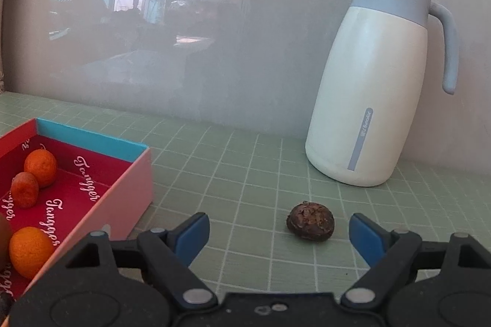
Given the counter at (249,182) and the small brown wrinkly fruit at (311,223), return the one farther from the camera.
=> the counter
